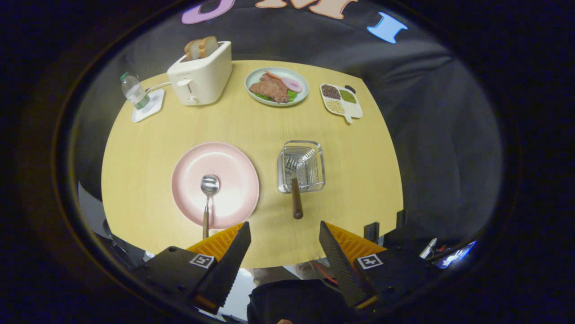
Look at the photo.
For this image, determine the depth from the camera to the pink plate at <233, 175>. Estimated at 12.5in.
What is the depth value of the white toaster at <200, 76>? Somewhere near 8.4in.
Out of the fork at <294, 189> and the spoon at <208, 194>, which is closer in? The fork, it seems.
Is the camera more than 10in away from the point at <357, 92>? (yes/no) Yes.
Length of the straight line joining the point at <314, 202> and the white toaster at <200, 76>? approx 17.6in
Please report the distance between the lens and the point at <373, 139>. Maybe 18.6in.
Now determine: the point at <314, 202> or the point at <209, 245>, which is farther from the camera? Looks like the point at <314, 202>.
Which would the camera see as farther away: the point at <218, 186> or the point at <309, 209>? It would be the point at <309, 209>.
